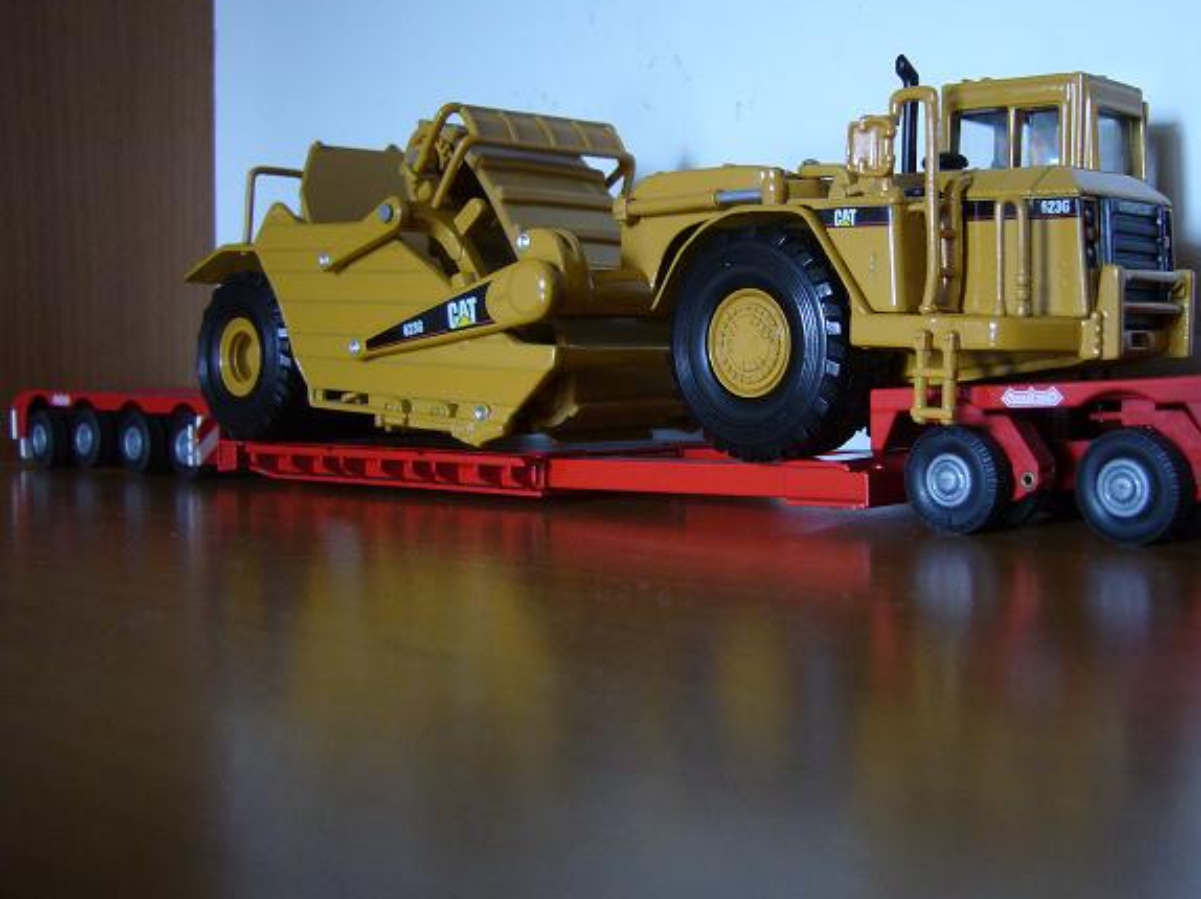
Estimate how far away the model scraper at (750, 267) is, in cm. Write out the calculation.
Edge pixels: (199, 330), (1193, 273)
True size ~ 22.2 cm
Apparent size = sqrt((1193 - 199)**2 + (330 - 273)**2) = 996 px
Focal length ~ 1490 px
Depth = focal length * true size / apparent size = 1490 * 22.2 / 996 = 33.2 cm
